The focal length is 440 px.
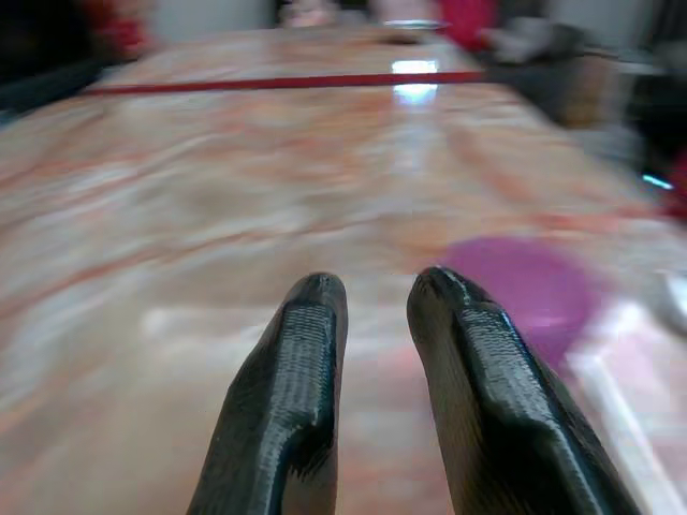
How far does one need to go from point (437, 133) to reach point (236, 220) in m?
0.330

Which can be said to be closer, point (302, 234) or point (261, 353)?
point (261, 353)

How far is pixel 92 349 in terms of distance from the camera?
290mm

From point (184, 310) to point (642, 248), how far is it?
14.51 inches

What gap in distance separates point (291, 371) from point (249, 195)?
1.400ft

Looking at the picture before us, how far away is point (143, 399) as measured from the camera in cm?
25.5

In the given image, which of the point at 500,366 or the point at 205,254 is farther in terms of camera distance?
the point at 205,254

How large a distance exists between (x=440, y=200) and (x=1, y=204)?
0.477 meters

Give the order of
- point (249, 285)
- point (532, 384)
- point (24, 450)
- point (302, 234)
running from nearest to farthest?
point (532, 384) < point (24, 450) < point (249, 285) < point (302, 234)

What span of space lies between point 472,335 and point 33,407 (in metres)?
0.284

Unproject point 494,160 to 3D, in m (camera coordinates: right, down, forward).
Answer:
(0.175, -0.117, 0.531)

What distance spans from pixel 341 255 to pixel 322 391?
30.9 centimetres

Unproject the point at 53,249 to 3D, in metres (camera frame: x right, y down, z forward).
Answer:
(-0.270, -0.007, 0.398)

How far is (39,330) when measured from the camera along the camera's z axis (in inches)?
12.10

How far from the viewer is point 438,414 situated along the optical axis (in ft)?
0.258

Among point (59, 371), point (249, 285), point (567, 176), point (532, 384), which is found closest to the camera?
point (532, 384)

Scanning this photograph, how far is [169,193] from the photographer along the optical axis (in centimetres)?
48.2

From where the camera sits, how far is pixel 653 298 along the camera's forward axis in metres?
0.311

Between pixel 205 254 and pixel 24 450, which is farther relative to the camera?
pixel 205 254

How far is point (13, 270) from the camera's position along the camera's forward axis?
0.371 metres

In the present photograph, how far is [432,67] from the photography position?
98.2 cm

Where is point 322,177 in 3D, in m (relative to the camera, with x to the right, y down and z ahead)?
(-0.030, -0.091, 0.502)

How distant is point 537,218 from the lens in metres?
0.410
